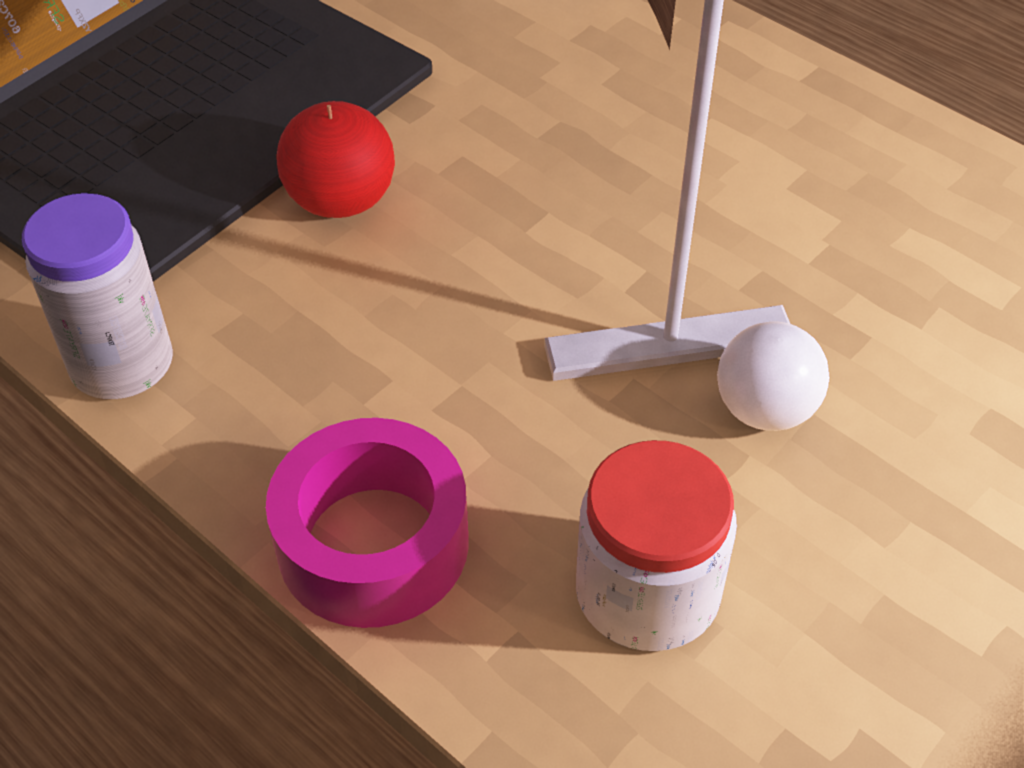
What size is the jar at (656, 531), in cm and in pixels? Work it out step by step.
Physical span ≈ 11.6 cm
Edges: (649, 650), (662, 440)
Span in pixels = sqrt((662 - 649)^2 + (650 - 440)^2) = 210 px
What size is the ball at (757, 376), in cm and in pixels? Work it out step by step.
Physical span ≈ 6.5 cm
Edges: (717, 376), (828, 376)
Span in pixels = 828 - 717 = 111 px
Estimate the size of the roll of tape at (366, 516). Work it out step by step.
Physical span ≈ 12.1 cm
Edges: (362, 418), (372, 627)
Span in pixels = sqrt((372 - 362)^2 + (627 - 418)^2) = 209 px
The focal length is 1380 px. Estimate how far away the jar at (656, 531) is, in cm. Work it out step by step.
Depth = focal length * physical span / span in pixels = 1380 * 11.6 / 210 = 76.2 cm
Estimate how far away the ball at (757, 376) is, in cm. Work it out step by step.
Depth = focal length * physical span / span in pixels = 1380 * 6.5 / 111 = 80.8 cm
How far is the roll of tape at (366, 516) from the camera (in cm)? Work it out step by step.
Depth = focal length * physical span / span in pixels = 1380 * 12.1 / 209 = 79.9 cm
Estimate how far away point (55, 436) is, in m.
1.880
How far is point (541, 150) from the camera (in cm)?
102.6
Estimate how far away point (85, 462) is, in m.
1.852
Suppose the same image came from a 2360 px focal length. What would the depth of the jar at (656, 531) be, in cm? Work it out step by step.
Depth = focal length * physical span / span in pixels = 2360 * 11.6 / 210 = 130.4 cm
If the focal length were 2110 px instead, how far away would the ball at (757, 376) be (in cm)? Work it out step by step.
Depth = focal length * physical span / span in pixels = 2110 * 6.5 / 111 = 123.6 cm
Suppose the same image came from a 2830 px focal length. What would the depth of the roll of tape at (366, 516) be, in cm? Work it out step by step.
Depth = focal length * physical span / span in pixels = 2830 * 12.1 / 209 = 163.8 cm
